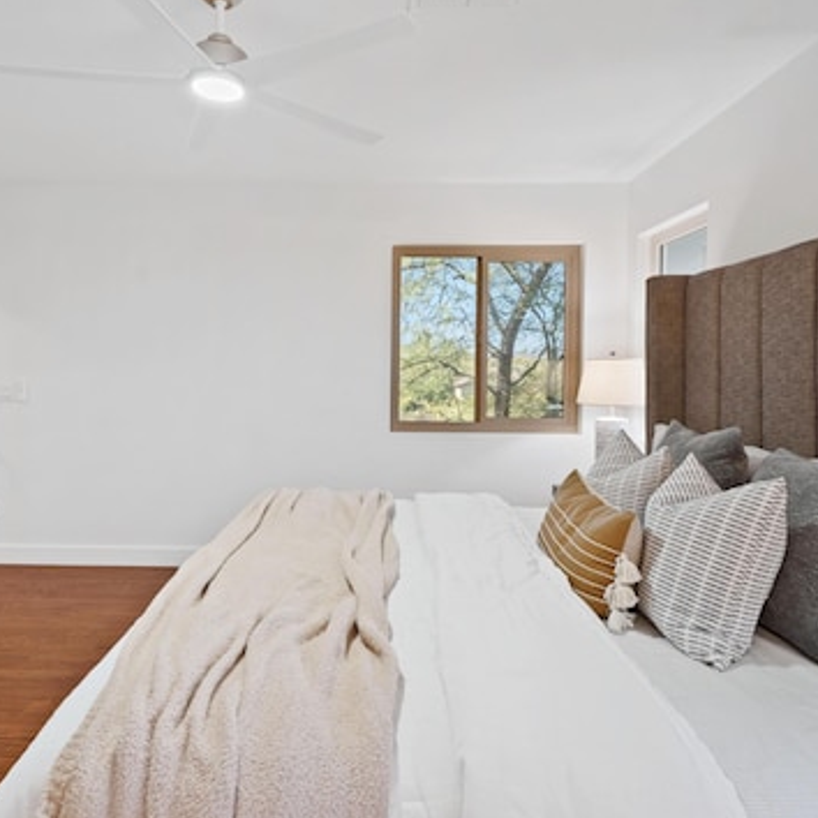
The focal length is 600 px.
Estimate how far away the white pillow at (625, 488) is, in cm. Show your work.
Opposite edges: (589, 487), (670, 453)
Real span ≈ 28.5 cm
Apparent span = √((670 - 589)² + (487 - 453)²) = 88 px
Distance = focal length × real span / apparent span = 600 × 28.5 / 88 = 194.3 cm
